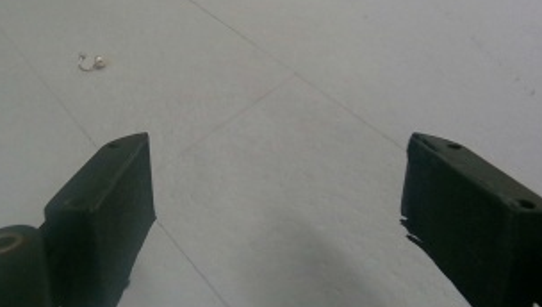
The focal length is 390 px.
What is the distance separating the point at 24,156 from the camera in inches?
6.03

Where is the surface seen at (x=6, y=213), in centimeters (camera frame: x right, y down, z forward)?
(-9.9, 2.3, 13.9)

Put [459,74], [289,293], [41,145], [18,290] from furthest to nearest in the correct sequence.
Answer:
[459,74], [41,145], [289,293], [18,290]

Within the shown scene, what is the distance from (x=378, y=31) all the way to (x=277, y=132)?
0.089 metres

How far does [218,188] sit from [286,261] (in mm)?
38

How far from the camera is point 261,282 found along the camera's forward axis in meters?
0.131

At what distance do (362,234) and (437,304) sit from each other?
31 mm

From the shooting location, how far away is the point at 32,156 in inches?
6.04

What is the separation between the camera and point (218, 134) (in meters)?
0.164

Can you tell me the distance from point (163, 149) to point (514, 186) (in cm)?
12.3

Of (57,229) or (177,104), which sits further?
(177,104)

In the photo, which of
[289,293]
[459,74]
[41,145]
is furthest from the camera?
[459,74]

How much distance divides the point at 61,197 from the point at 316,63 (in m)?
0.147

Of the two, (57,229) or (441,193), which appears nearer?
(57,229)

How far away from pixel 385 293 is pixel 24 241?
0.109 m

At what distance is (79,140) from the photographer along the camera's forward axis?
15.9cm

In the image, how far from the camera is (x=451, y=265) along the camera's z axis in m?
0.085

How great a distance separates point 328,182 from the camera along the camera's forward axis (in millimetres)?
154

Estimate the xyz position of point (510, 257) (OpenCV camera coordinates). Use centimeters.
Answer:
(4.1, 1.8, 7.1)

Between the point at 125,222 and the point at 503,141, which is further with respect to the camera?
the point at 503,141

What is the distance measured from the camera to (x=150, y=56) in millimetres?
190

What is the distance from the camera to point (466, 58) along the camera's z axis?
0.198 meters

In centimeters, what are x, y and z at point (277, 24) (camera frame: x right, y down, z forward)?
(0.3, -7.0, 20.8)
